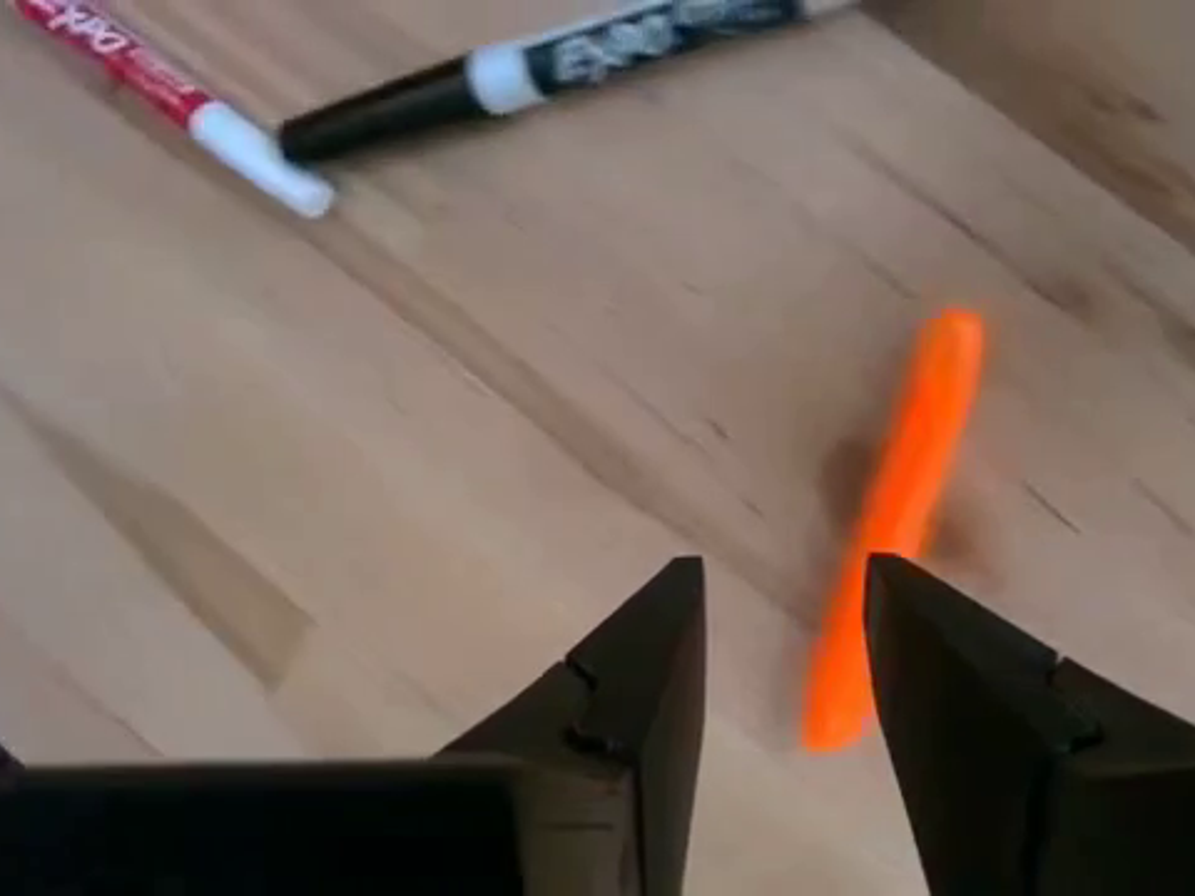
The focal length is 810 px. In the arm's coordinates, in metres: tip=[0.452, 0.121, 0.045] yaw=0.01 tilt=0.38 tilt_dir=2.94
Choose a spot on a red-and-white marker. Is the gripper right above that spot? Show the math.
Red-and-white marker: at (155, 90)
Spot straight below the gripper: (862, 482)
Offset right in the image ~ -0.145 m
Offset up in the image ~ 0.073 m
Image right, in the arm's axes = (cos(yaw), sin(yaw)) = (cos(0.01), sin(0.01)) = (1.000, 0.010)
Image up, in the arm's axes = (-sin(yaw), cos(yaw)) = (-0.010, 1.000)
Move = offset right * image right + offset up * image up = -0.145 * (1.000, 0.010) + 0.073 * (-0.010, 1.000) = (-0.146, 0.072) m
New position = tip + move = (0.452, 0.121) + (-0.146, 0.072) = (0.306, 0.193) m
Length of the move = sqrt((-0.146)**2 + 0.072**2) = 0.163 m
Lined up (within 0.02 m)? 0.163 >= 0.02, so no
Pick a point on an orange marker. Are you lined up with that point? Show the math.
Orange marker: at (904, 499)
Spot straight below the gripper: (862, 482)
Offset right in the image ~ 0.009 m
Offset up in the image ~ 0.000 m
Image right, in the arm's axes = (cos(yaw), sin(yaw)) = (cos(0.01), sin(0.01)) = (1.000, 0.010)
Image up, in the arm's axes = (-sin(yaw), cos(yaw)) = (-0.010, 1.000)
Move = offset right * image right + offset up * image up = 0.009 * (1.000, 0.010) + 0.000 * (-0.010, 1.000) = (0.009, 0.000) m
New position = tip + move = (0.452, 0.121) + (0.009, 0.000) = (0.461, 0.121) m
Length of the move = sqrt(0.009**2 + 0.000**2) = 0.009 m
Lined up (within 0.02 m)? 0.009 < 0.02, so yes
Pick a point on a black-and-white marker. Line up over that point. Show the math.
Black-and-white marker: at (551, 60)
Spot straight below the gripper: (862, 482)
Offset right in the image ~ -0.054 m
Offset up in the image ~ 0.074 m
Image right, in the arm's axes = (cos(yaw), sin(yaw)) = (cos(0.01), sin(0.01)) = (1.000, 0.010)
Image up, in the arm's axes = (-sin(yaw), cos(yaw)) = (-0.010, 1.000)
Move = offset right * image right + offset up * image up = -0.054 * (1.000, 0.010) + 0.074 * (-0.010, 1.000) = (-0.055, 0.073) m
New position = tip + move = (0.452, 0.121) + (-0.055, 0.073) = (0.397, 0.194) m
Length of the move = sqrt((-0.055)**2 + 0.073**2) = 0.091 m
Lined up to begin with (within 0.02 m)? 0.091 >= 0.02, so no
